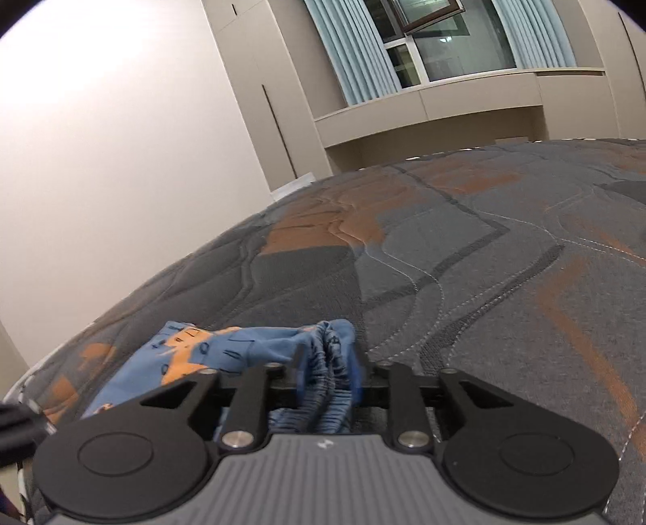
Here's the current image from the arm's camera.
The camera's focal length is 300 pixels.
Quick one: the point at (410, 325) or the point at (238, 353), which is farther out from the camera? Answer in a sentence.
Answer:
Comparing how far the point at (238, 353) and the point at (410, 325) are from the camera, the farther is the point at (410, 325).
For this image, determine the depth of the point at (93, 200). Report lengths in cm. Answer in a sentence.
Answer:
Relative to the camera, the point at (93, 200) sits at a depth of 113.8 cm.
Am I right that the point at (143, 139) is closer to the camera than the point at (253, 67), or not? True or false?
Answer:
true
